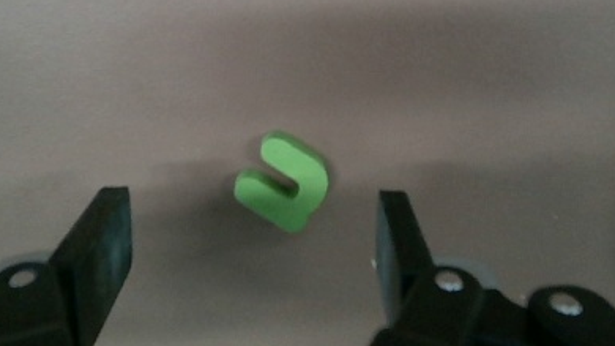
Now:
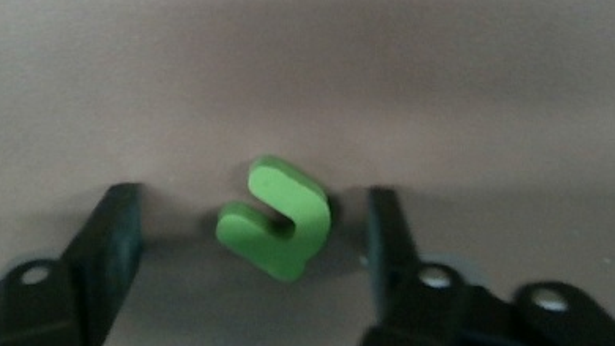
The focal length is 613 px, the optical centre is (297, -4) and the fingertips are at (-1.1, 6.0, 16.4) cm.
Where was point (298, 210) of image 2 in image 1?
[302, 174]
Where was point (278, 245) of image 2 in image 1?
[285, 203]
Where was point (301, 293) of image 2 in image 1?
[305, 239]
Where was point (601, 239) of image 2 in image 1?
[551, 200]
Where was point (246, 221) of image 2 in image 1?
[259, 183]
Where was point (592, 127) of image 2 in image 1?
[543, 108]
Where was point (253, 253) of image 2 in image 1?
[264, 210]
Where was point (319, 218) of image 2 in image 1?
[318, 180]
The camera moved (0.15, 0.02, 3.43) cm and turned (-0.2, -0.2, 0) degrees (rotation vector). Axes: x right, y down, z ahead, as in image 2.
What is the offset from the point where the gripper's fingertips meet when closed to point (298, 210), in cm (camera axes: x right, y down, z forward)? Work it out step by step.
Match in image 1: (302, 174)
Lens distortion: small
With the camera's turn undone = (302, 174) rotated by (0.2, 0.2, 0) degrees = (304, 172)
Disparity in y = 172 - 210 = -38 px
Pixels from centre = 172 - (-4) = 176 px
Depth = (focal length * move down - pixels from centre * move ahead) / disparity = (613 * 0.02 - 176 * 3.43) / (-38) = (12.26 - 603.68) / (-38) = -591.42 / (-38) = 15.6 cm
Right of the camera = (x - centre x) * depth / focal length = (298 - 297) * 15.6 / 613 = 0.0 cm
Down from the camera = (y - centre y) * depth / focal length = (210 - (-4)) * 15.6 / 613 = 5.4 cm
Offset = (right, down, depth) - fingertips = (0.0, 5.4, 15.6) - (-1.1, 6.0, 16.4) = (1.1, -0.6, -0.8) cm
If I closed now, would that point be between the fingertips? yes
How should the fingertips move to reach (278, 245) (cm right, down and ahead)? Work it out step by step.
Match in image 1: (285, 203)
Lens distortion: small
With the camera's turn undone = (285, 203) rotated by (0.2, 0.2, 0) degrees = (287, 201)
Disparity in y = 201 - 245 = -44 px
Pixels from centre = 201 - (-4) = 205 px
Depth = (focal length * move down - pixels from centre * move ahead) / disparity = (613 * 0.02 - 205 * 3.43) / (-44) = (12.26 - 703.15) / (-44) = -690.89 / (-44) = 15.7 cm
Right of the camera = (x - centre x) * depth / focal length = (278 - 297) * 15.7 / 613 = -0.5 cm
Down from the camera = (y - centre y) * depth / focal length = (245 - (-4)) * 15.7 / 613 = 6.4 cm
Offset = (right, down, depth) - fingertips = (-0.5, 6.4, 15.7) - (-1.1, 6.0, 16.4) = (0.6, 0.4, -0.7) cm
If I closed now, would that point be between the fingertips? yes
